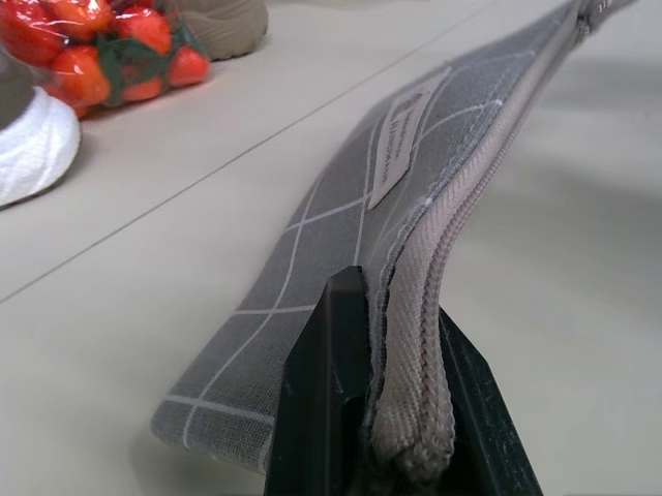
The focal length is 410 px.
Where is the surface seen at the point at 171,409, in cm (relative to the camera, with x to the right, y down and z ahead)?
(-4.9, 5.0, 12.6)

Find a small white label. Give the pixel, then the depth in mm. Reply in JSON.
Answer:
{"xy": [407, 135], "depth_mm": 134}

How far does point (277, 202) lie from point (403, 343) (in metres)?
0.168

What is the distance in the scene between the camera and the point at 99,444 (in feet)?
0.408

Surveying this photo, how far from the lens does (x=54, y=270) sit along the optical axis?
0.649ft

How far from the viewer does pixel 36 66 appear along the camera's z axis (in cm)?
28.7

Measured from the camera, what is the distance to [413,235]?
70mm

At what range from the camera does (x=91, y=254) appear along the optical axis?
0.204 m

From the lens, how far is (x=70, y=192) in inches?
9.90

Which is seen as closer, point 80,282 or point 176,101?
point 80,282

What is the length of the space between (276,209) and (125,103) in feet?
0.735

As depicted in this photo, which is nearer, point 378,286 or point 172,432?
point 378,286

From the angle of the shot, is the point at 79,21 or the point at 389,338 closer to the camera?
the point at 389,338

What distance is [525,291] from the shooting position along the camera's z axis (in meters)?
0.150

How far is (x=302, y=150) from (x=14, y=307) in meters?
0.172

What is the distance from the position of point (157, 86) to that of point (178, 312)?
24.9cm

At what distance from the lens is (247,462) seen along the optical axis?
0.097m

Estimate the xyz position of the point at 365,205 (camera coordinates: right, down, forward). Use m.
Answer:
(0.012, -0.015, 0.138)
